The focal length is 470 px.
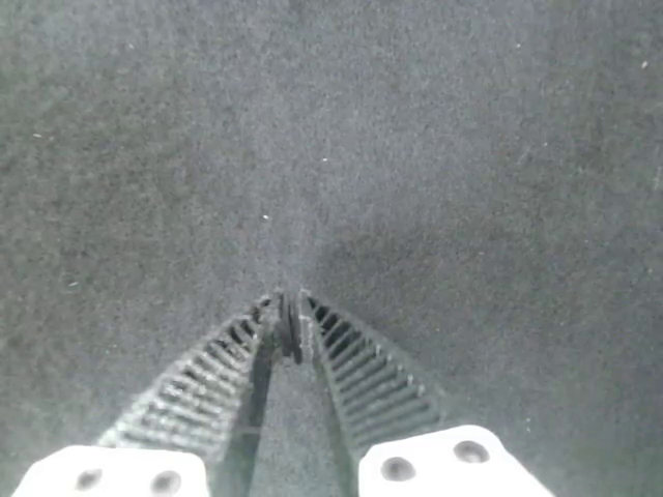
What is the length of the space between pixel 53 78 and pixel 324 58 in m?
0.082

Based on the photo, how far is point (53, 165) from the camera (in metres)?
0.144

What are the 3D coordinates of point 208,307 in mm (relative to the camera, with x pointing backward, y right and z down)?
(-147, -37, 21)

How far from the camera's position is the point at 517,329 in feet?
0.483

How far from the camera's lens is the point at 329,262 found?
0.146 metres

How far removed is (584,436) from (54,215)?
0.180 metres

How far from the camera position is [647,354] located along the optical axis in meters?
0.148

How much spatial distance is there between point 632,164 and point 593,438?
8.7cm

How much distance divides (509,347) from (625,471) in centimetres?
5.7

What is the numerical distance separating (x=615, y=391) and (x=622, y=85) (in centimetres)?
9.4

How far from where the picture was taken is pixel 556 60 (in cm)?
13.9

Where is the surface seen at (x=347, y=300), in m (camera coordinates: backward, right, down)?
(-0.147, 0.007, 0.019)

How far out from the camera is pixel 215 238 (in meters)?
0.145

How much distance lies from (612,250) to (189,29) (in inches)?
5.67

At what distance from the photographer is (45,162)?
0.144 m

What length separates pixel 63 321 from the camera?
14.9 centimetres

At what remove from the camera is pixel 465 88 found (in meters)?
0.140

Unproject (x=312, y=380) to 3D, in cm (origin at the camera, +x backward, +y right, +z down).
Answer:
(-14.0, -0.4, 4.1)
